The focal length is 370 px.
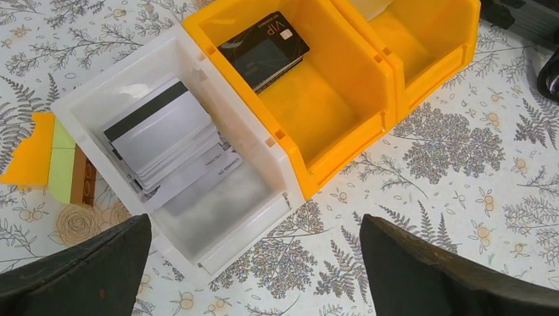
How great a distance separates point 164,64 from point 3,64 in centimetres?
16.9

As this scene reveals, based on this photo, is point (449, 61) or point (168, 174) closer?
point (168, 174)

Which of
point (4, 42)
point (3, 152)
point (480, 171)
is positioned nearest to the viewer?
point (3, 152)

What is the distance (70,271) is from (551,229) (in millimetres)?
473

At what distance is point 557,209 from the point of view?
409mm

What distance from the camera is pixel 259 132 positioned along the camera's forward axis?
0.942ft

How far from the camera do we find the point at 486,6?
16.87 inches

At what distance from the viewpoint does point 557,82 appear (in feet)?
1.389

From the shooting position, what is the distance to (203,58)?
0.294 meters

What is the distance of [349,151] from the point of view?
34.1cm

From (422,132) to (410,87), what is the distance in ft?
0.216

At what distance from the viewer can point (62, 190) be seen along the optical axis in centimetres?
29.4

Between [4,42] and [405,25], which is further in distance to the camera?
[405,25]

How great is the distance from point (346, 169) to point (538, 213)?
0.221 meters

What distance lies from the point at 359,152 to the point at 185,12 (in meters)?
0.233

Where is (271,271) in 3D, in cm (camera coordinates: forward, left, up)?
(33.9, 0.8, -10.7)

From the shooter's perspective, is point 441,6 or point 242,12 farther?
point 441,6

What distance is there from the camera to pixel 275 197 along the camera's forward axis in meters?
0.312

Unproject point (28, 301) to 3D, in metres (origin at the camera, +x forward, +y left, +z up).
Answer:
(0.066, 0.049, -0.028)

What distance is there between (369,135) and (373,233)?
8.79 inches

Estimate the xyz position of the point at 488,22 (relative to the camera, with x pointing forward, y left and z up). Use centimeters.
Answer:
(45.4, -24.9, 16.2)

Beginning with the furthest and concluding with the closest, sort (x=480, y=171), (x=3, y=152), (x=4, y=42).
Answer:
(x=480, y=171) → (x=4, y=42) → (x=3, y=152)

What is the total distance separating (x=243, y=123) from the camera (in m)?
0.290
